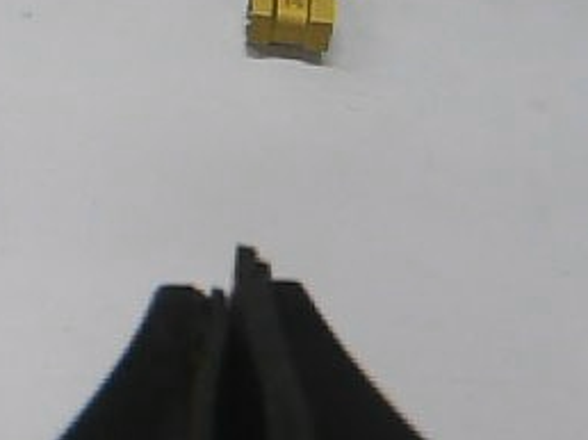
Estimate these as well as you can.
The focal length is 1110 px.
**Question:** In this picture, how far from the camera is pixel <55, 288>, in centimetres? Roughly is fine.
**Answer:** 38 cm, roughly.

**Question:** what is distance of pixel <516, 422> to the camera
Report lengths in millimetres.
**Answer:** About 379 mm from the camera.

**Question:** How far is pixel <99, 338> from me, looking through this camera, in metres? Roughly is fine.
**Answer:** 0.37 m, roughly.

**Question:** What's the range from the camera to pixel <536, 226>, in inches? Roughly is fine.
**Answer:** Pixel <536, 226> sits about 17 in away.

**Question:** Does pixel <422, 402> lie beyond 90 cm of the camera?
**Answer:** no

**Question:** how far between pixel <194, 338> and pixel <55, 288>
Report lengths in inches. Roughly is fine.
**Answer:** Somewhere around 11 in.

